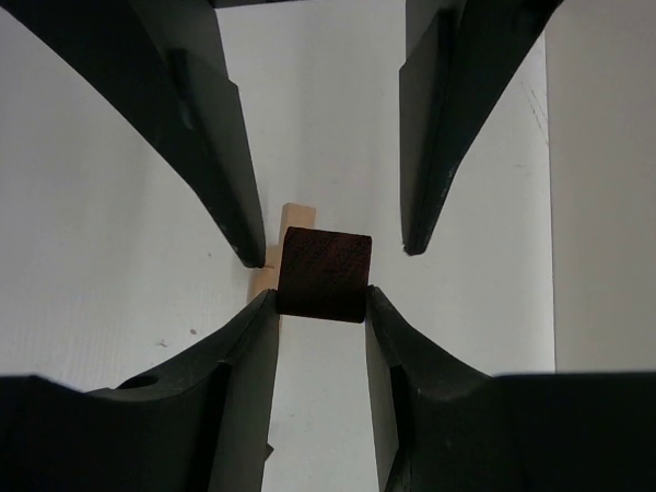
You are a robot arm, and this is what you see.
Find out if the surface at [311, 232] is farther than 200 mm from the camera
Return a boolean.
false
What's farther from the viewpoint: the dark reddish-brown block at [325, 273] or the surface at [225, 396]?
dark reddish-brown block at [325, 273]
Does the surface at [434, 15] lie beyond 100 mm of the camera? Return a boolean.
false
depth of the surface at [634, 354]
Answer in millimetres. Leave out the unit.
498
